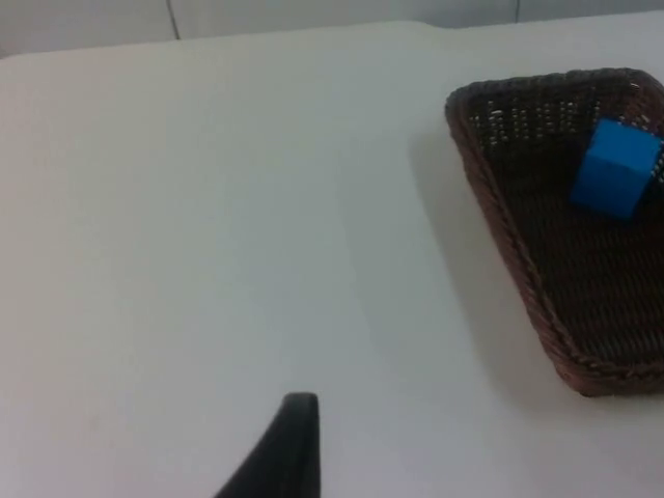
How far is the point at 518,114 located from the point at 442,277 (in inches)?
6.51

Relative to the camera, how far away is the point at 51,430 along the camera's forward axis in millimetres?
409

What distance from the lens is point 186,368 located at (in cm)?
43.9

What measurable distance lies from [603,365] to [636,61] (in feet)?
1.498

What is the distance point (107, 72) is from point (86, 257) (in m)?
0.258

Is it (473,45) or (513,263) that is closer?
(513,263)

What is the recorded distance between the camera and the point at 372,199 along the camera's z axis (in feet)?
1.797

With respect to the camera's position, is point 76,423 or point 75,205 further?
point 75,205

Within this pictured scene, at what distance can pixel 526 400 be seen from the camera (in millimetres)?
426

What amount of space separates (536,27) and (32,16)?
548mm

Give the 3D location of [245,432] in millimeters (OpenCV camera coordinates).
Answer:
(-58, 110, 410)

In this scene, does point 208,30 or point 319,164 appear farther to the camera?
point 208,30

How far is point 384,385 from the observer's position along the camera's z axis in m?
0.433

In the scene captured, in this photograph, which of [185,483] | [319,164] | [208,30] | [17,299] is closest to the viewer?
[185,483]

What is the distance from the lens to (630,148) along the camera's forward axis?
1.601ft

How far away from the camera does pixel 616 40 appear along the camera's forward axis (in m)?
0.722

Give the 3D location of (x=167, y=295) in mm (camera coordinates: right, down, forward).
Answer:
(-126, 26, 479)

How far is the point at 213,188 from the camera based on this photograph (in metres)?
0.556

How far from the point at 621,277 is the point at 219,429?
0.311 m

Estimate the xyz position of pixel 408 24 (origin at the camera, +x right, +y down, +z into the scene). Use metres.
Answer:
(0.084, -0.272, 0.735)

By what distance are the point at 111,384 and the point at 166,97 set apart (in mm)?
325

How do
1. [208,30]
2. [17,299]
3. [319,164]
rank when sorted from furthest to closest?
[208,30], [319,164], [17,299]

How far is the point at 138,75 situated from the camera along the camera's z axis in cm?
66.5
